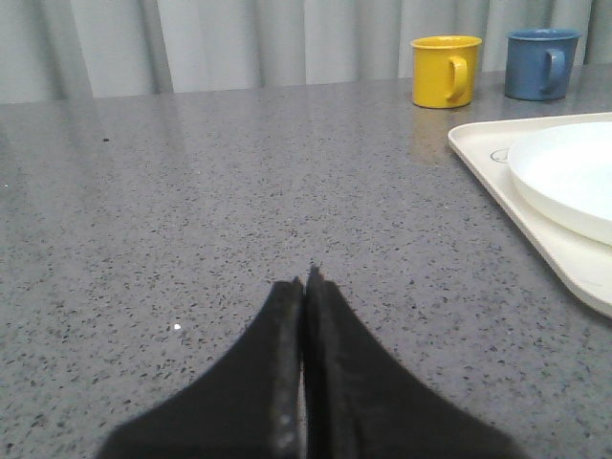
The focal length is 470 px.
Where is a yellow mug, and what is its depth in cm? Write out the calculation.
Pixel: (445, 57)
Edges: (414, 71), (475, 71)
Span in the image = 475 - 414 = 61 px
Actual span: about 6.6 cm
Distance = focal length * actual span / span in the image = 470 * 6.6 / 61 = 50.9 cm
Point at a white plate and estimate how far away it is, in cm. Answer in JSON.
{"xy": [559, 164], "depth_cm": 36.5}
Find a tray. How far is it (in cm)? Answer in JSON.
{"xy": [580, 260], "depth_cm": 25.4}
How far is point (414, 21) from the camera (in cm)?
67.4
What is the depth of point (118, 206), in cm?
36.1
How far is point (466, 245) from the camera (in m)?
0.277
